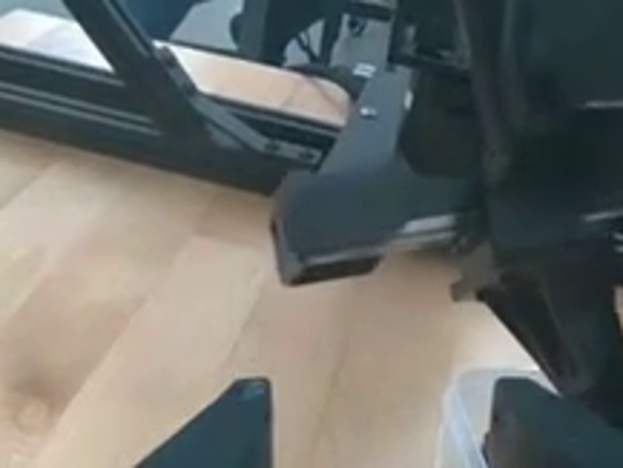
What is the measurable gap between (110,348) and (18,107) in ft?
0.683

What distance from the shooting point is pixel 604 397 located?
9.54 inches

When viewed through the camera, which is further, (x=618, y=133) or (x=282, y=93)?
(x=282, y=93)

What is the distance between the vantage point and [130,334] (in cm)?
39.8

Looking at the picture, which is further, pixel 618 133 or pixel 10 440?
pixel 10 440

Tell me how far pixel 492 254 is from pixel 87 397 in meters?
0.187

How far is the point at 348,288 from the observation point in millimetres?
456

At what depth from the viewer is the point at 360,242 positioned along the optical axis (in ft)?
0.768

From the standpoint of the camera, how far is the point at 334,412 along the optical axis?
0.376 metres

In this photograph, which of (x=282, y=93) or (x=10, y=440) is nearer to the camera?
(x=10, y=440)

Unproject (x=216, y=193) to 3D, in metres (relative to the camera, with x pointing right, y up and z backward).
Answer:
(-0.052, 0.022, -0.515)

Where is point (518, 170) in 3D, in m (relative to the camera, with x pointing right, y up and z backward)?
(0.054, 0.016, -0.244)

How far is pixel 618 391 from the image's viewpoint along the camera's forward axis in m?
0.242

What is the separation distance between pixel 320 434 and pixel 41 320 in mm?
130

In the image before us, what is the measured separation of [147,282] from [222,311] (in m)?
0.039

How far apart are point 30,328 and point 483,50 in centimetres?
23.2

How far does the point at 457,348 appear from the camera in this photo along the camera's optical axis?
16.81 inches

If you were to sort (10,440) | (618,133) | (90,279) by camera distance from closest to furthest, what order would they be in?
1. (618,133)
2. (10,440)
3. (90,279)

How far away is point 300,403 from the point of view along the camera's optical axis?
0.376 meters

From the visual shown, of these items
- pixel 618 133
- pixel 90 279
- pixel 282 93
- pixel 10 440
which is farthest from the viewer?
pixel 282 93

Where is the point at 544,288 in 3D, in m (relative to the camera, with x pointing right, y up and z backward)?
(0.061, -0.015, -0.245)

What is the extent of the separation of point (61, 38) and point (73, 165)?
165mm

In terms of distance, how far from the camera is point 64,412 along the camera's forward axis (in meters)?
0.350
